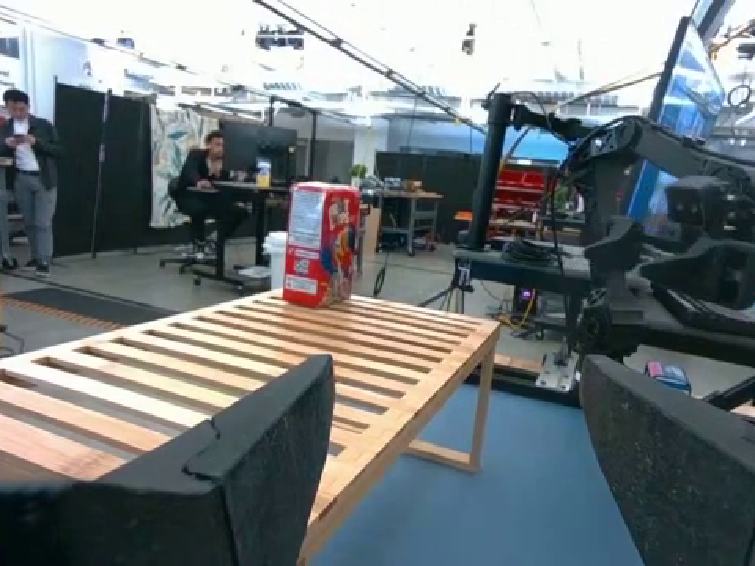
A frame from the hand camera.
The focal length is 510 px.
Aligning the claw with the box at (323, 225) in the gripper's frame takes 9.9cm to the left and 5.7cm down.
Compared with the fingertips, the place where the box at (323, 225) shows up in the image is higher.
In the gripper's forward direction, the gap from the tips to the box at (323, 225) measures 38.9cm.
